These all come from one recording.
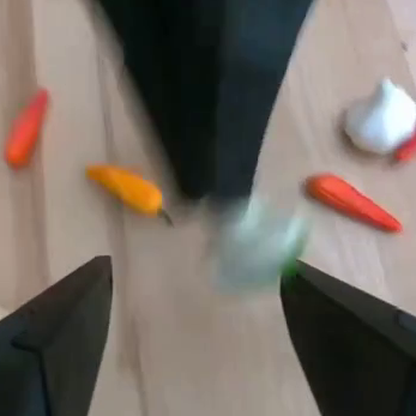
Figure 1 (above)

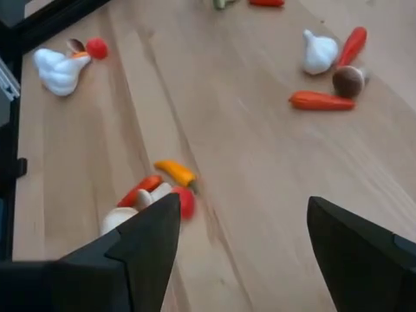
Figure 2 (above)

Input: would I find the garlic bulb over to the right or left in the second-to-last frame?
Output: right
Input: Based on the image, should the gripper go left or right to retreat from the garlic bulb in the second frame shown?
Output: left
